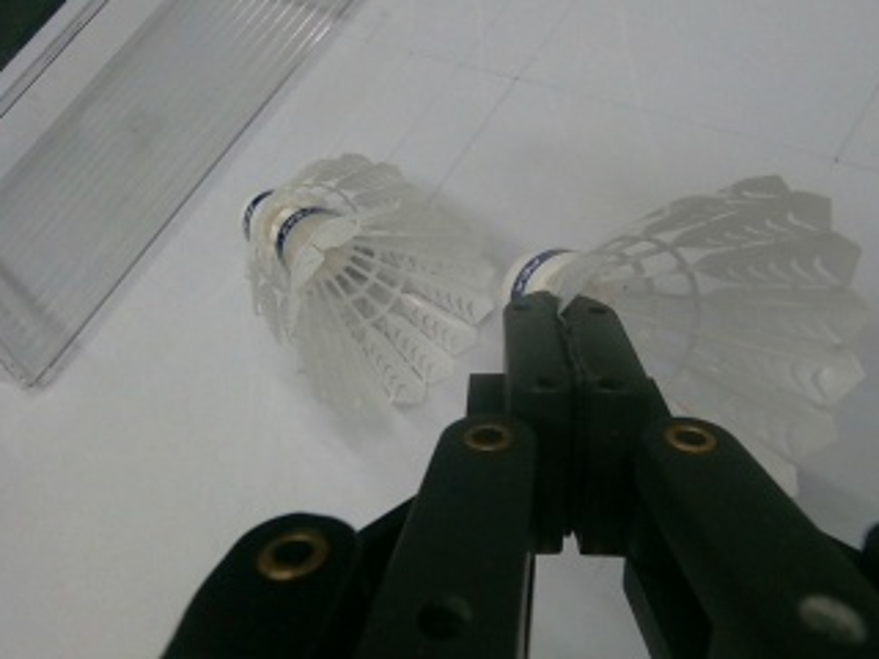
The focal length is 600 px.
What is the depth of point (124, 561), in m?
0.204
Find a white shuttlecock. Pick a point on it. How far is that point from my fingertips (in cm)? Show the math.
Where the fingertips would meet: pixel (553, 375), depth ≈ 11.2 cm
White shuttlecock: pixel (372, 273), depth ≈ 20.2 cm
Forward = object depth - fingertip depth = 20.2 - 11.2 = 9.0 cm
Right of the fingertips ≈ -5.4 cm
Down from the fingertips ≈ -2.8 cm
Total distance = √(forward² + right² + down²) = √(9.0² + (-5.4)² + (-2.8)²) = 10.9 cm
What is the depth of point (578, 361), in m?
0.092
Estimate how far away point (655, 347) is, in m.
0.155
